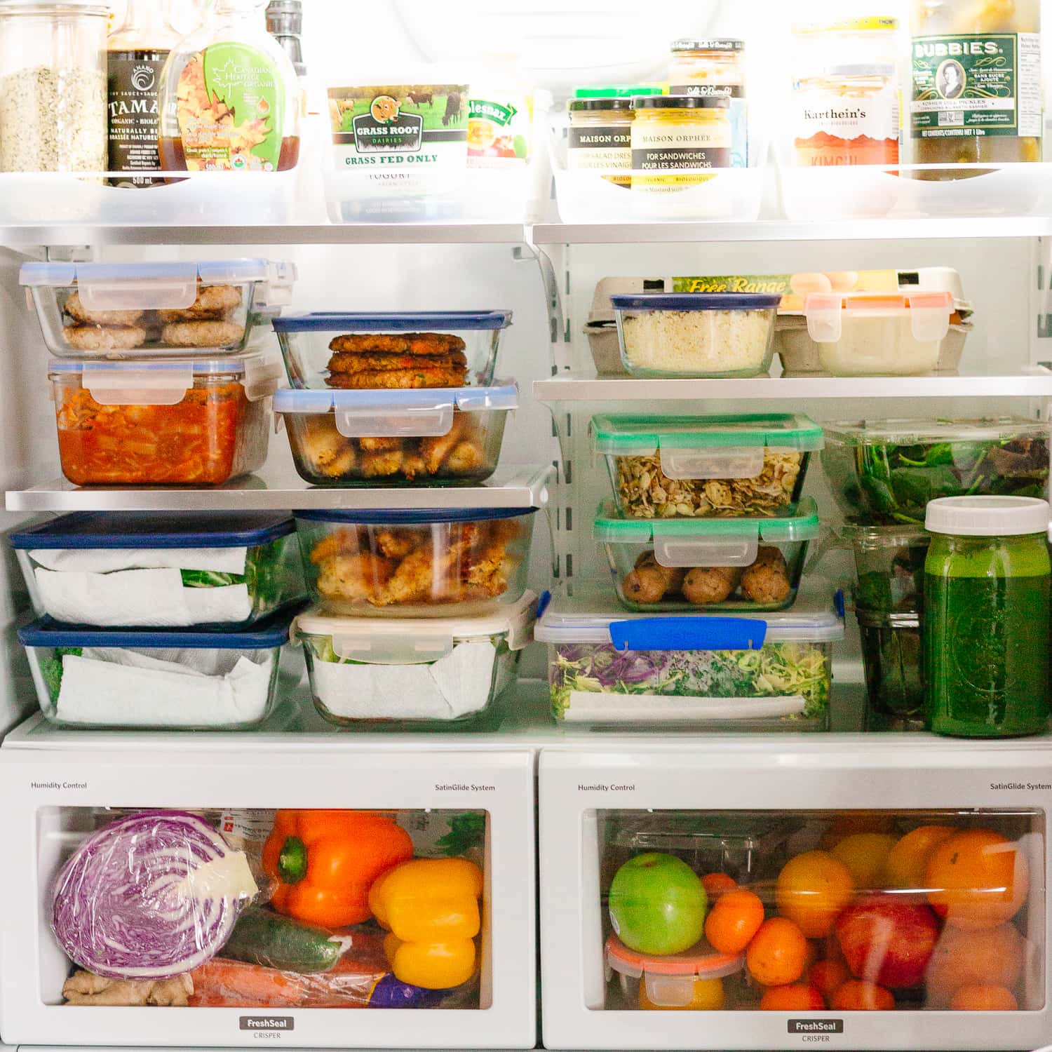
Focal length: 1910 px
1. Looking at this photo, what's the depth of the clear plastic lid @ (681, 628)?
about 1.37 meters
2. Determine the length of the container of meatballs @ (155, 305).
about 0.18 meters
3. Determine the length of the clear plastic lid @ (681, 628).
about 0.22 meters
